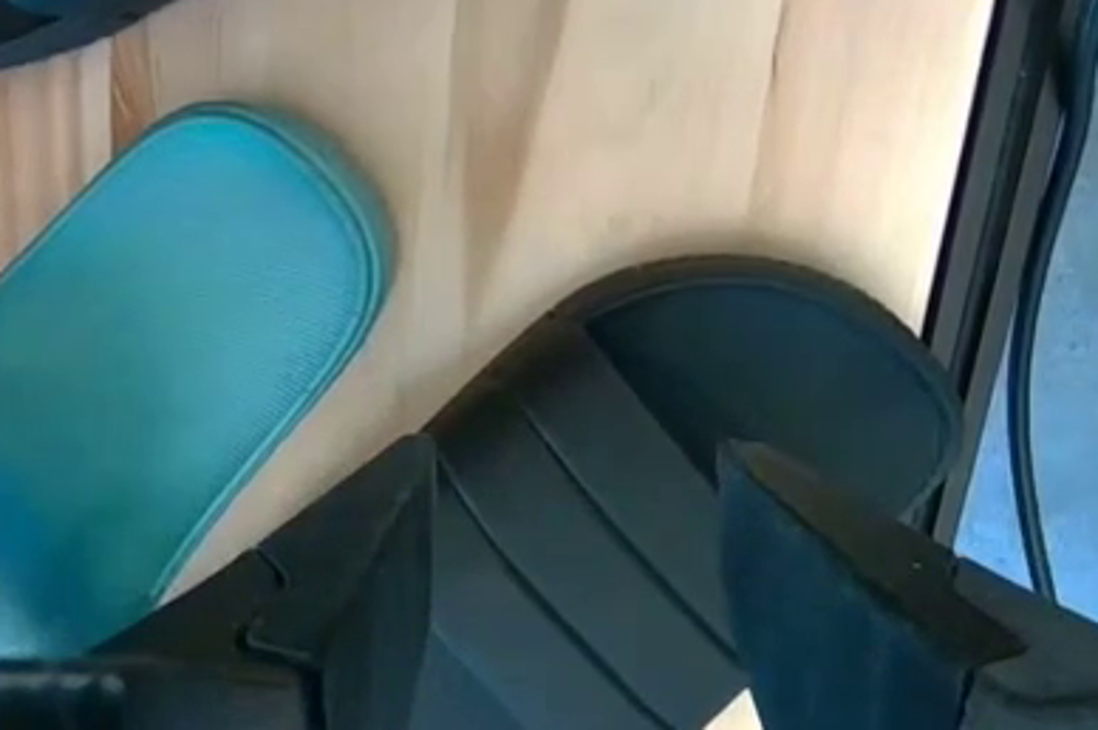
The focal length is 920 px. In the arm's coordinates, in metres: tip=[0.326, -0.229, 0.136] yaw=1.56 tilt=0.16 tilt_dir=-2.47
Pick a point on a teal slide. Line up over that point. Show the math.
Teal slide: pixel (77, 445)
Spot straight below the gripper: (599, 281)
Offset right in the image ≈ -0.143 m
Offset up in the image ≈ -0.048 m
Image right, in the arm's axes = (cos(yaw), sin(yaw)) = (cos(1.56), sin(1.56)) = (0.011, 1.000)
Image up, in the arm's axes = (-sin(yaw), cos(yaw)) = (-1.000, 0.011)
Move = offset right × image right + offset up × image up = -0.143 × (0.011, 1.000) + (-0.048) × (-1.000, 0.011) = (0.046, -0.144) m
Goal = tip + move = (0.326, -0.229) + (0.046, -0.144) = (0.372, -0.373) m
Length of the move = √(0.046² + (-0.144)²) = 0.151 m
Lined up before the move (within 0.02 m)? 0.151 ≥ 0.02, so no
